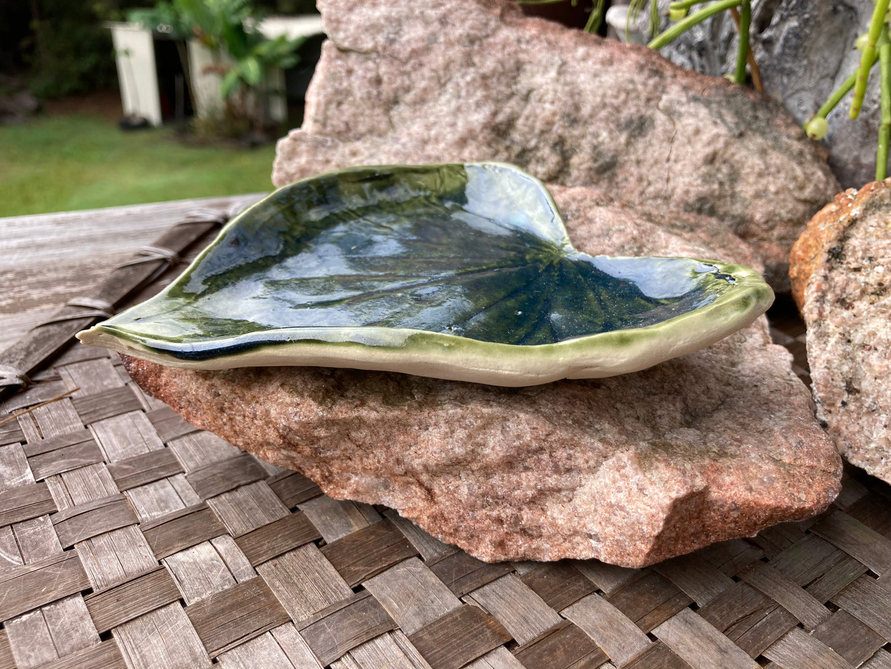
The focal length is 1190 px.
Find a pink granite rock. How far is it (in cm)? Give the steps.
Position in the image: (547, 434)
Edge pixels: (141, 386), (830, 444)
Size in the image = sqrt((830 - 141)**2 + (444 - 386)**2) = 691 px
True size ~ 18.6 cm
Distance = focal length * true size / size in the image = 1190 * 18.6 / 691 = 32.0 cm
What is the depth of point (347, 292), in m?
0.343
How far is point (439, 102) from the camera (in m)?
0.448
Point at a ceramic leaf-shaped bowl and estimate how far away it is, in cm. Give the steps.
Position in the image: (430, 286)
Edge pixels: (83, 334), (767, 292)
Size in the image = sqrt((767 - 83)**2 + (334 - 292)**2) = 685 px
True size ~ 19.4 cm
Distance = focal length * true size / size in the image = 1190 * 19.4 / 685 = 33.7 cm
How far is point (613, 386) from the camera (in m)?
0.331
